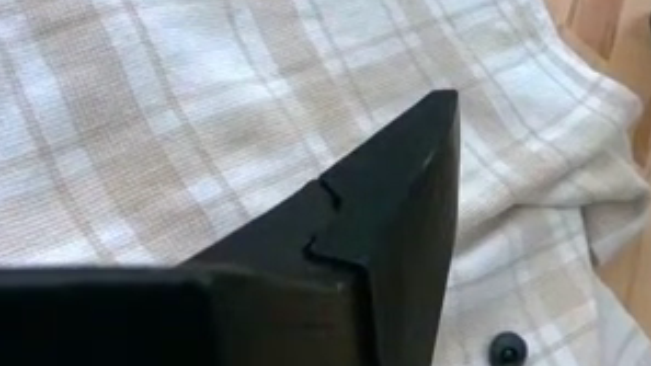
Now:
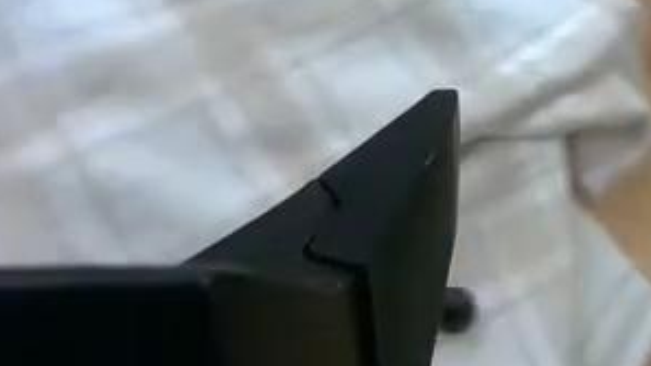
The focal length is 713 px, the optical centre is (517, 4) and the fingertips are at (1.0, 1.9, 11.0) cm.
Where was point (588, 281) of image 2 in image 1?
[609, 328]
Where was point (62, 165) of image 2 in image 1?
[220, 201]
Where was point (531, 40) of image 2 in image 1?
[552, 123]
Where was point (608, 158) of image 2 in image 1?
[614, 229]
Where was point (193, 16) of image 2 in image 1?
[302, 84]
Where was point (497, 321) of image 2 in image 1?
[542, 362]
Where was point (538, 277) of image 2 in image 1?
[571, 324]
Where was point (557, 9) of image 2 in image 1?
[569, 99]
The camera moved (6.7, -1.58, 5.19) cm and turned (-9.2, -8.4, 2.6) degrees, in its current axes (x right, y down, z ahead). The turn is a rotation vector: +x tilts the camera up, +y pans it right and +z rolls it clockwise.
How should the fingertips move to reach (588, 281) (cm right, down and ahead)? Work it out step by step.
Match in image 1: (609, 328)
Lens distortion: small
Without the rotation = (609, 328) rotated by (9.2, 8.4, -2.6) degrees = (722, 199)
Parallax in x = 722 − 588 = 134 px
Pixels from centre = 722 − 517 = 205 px
Depth = (focal length × move right − pixels from centre × move ahead) / parallax = (713 × 6.7 − 205 × 5.19) / 134 = (4777.1 − 1063.95) / 134 = 3713.15 / 134 = 27.7 cm
Right of the camera = (x − centre x) × depth / focal length = (588 − 517) × 27.7 / 713 = 2.8 cm
Down from the camera = (y − centre y) × depth / focal length = (281 − 4) × 27.7 / 713 = 10.8 cm
From the fingertips = (right, down, depth) − fingertips = (2.8, 10.8, 27.7) − (1.0, 1.9, 11.0) = (1.8, 8.9, 16.7) cm
Between the fingers? no
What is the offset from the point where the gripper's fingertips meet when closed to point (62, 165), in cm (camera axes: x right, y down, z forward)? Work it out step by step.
Match in image 1: (220, 201)
Lens distortion: small
Without the rotation = (220, 201) rotated by (9.2, 8.4, -2.6) degrees = (349, 86)
Parallax in x = 349 − 62 = 287 px
Pixels from centre = 349 − 517 = -168 px
Depth = (focal length × move right − pixels from centre × move ahead) / parallax = (713 × 6.7 − (-168) × 5.19) / 287 = (4777.1 − (-871.92)) / 287 = 5649.02 / 287 = 19.7 cm
Right of the camera = (x − centre x) × depth / focal length = (62 − 517) × 19.7 / 713 = -12.6 cm
Down from the camera = (y − centre y) × depth / focal length = (165 − 4) × 19.7 / 713 = 4.4 cm
From the fingertips = (right, down, depth) − fingertips = (-12.6, 4.4, 19.7) − (1.0, 1.9, 11.0) = (-13.6, 2.5, 8.7) cm
Between the fingers? no
